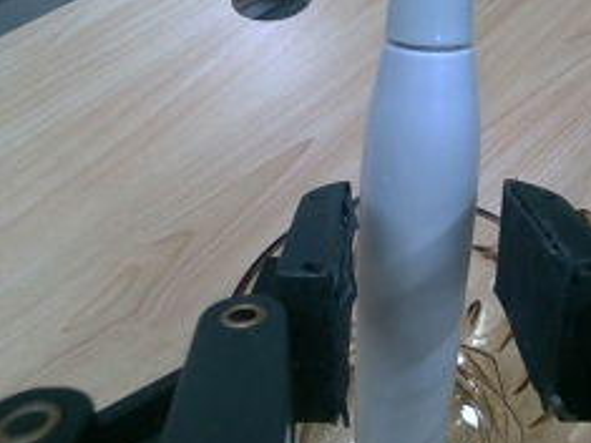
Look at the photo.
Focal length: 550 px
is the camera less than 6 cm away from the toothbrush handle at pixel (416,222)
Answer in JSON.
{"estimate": false}
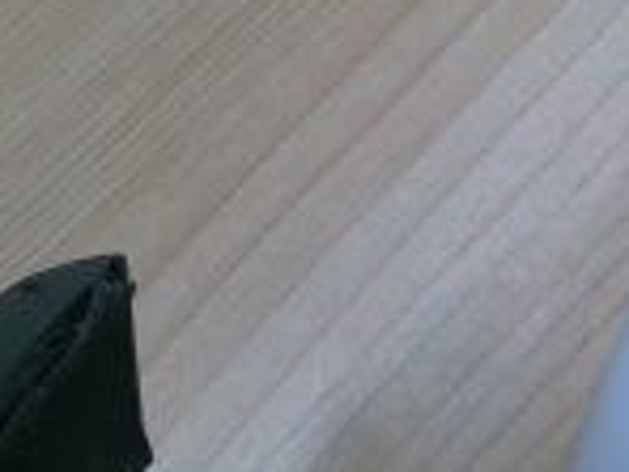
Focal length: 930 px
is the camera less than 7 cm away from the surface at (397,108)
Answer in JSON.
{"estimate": false}
